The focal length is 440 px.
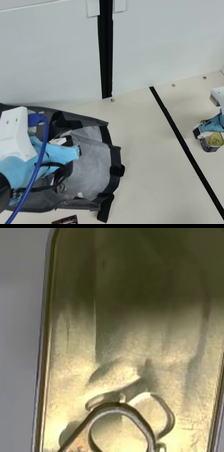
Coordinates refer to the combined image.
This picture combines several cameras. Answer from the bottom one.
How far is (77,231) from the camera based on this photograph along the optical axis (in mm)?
122

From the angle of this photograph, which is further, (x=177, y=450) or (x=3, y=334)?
(x=3, y=334)

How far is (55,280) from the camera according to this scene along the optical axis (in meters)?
0.126

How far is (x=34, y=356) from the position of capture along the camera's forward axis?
0.181 metres

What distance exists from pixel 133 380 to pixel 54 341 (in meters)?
0.026

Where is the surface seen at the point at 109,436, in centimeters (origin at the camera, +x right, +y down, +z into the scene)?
(0.0, 2.9, 13.7)

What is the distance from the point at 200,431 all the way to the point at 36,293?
0.274 feet

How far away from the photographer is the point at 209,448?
135 mm

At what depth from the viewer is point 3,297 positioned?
0.577 ft

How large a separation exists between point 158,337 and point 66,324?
0.027 meters

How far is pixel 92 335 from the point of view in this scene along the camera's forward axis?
0.424 ft

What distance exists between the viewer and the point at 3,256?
0.565ft

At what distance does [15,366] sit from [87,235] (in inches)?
3.11

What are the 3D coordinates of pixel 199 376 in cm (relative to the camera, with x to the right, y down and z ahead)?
(2.6, 1.1, 12.9)

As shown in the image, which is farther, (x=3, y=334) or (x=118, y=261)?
(x=3, y=334)

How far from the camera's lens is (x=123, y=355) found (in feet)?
0.427

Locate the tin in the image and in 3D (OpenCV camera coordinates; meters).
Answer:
(141,281), at (0.009, -0.017, 0.124)
